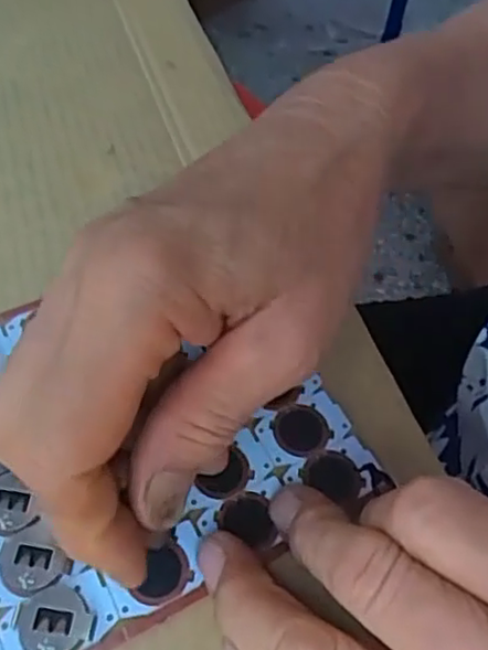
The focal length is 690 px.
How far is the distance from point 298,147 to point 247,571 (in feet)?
0.369

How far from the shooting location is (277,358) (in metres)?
0.177

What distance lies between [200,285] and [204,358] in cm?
2.9

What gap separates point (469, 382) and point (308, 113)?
0.646ft

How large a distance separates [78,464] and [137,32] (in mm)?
278

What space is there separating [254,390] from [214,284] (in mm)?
34

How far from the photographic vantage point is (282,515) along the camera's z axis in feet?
0.681

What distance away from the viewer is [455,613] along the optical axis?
0.492 feet

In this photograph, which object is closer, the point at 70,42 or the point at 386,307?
the point at 70,42

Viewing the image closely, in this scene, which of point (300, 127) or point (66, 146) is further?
point (66, 146)

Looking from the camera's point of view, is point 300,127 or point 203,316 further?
point 300,127

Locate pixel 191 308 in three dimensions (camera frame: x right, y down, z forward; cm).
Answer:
(-1.2, -0.4, 15.8)

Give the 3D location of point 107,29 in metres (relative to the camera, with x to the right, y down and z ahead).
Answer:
(-0.076, -0.164, 0.365)

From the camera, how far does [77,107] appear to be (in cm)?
32.3

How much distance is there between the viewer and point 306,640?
160 mm

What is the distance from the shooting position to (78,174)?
298 millimetres

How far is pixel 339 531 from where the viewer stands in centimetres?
18.0

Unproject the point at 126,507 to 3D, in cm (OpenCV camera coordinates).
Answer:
(-3.1, 4.7, 18.4)

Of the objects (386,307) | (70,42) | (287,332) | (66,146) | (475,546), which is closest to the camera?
(475,546)

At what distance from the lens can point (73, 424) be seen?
0.157 metres

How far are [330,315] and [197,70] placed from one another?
0.222m

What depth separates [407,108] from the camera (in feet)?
0.659

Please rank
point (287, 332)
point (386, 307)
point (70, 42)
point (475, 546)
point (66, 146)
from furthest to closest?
1. point (386, 307)
2. point (70, 42)
3. point (66, 146)
4. point (287, 332)
5. point (475, 546)
